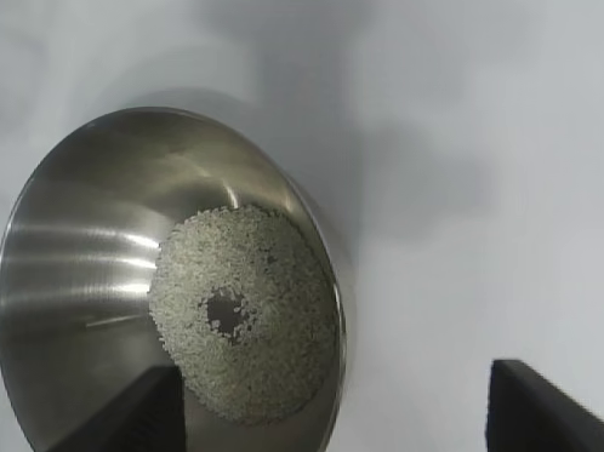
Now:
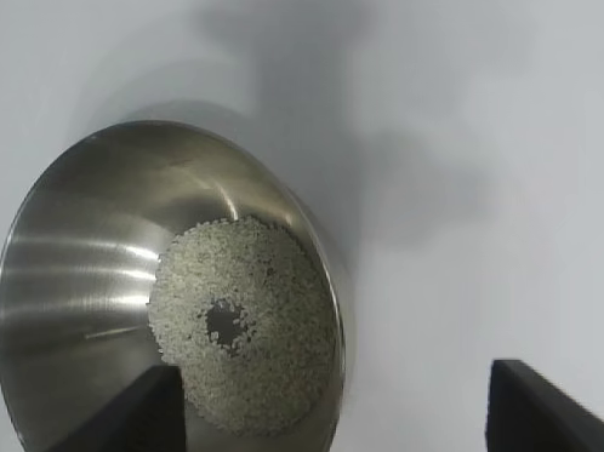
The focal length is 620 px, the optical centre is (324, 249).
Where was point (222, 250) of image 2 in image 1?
[223, 238]
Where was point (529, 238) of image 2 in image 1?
[531, 225]
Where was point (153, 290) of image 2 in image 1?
[154, 278]
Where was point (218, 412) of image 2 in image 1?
[220, 400]
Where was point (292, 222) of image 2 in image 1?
[293, 210]
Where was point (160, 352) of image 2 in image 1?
[161, 340]
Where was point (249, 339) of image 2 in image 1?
[250, 328]
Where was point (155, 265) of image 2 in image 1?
[156, 254]
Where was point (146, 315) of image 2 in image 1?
[147, 304]
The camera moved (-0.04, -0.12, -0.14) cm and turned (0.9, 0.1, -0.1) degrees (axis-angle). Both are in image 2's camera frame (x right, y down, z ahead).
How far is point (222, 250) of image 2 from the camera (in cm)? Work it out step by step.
In image 1: (223, 238)
Lens distortion: small
Without the rotation = (223, 238) rotated by (-0.9, -0.1, 0.1) degrees = (222, 248)
Shift in y = 248 - 250 = -2 px, too small to triangulate
Estimated depth: about 37.4 cm
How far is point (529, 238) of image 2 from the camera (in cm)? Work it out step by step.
In image 1: (531, 225)
Lens distortion: small
Without the rotation = (531, 225) rotated by (-0.9, -0.1, 0.1) degrees = (530, 235)
Shift in y = 235 - 238 = -3 px, too small to triangulate
Estimated depth: about 32.1 cm
